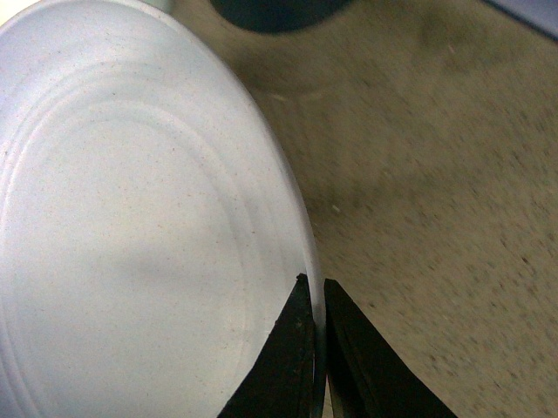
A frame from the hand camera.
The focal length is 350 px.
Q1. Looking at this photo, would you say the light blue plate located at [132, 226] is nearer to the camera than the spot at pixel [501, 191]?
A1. yes

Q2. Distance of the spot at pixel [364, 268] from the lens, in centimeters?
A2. Estimated at 24.6 centimeters.

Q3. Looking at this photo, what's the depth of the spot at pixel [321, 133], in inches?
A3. It's about 10.9 inches away.

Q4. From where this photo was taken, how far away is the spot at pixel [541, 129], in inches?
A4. Around 9.7 inches.

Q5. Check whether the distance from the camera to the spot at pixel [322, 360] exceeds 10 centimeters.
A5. no

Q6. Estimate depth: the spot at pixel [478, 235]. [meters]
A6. Roughly 0.237 meters from the viewpoint.

